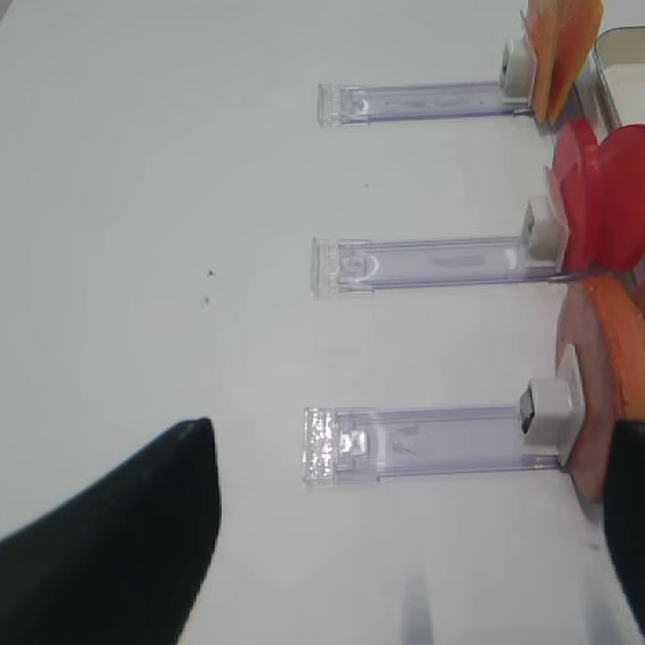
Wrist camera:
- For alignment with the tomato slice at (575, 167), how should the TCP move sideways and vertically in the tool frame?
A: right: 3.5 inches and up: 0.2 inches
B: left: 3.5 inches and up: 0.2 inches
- A
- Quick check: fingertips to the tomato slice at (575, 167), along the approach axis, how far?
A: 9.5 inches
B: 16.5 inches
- A
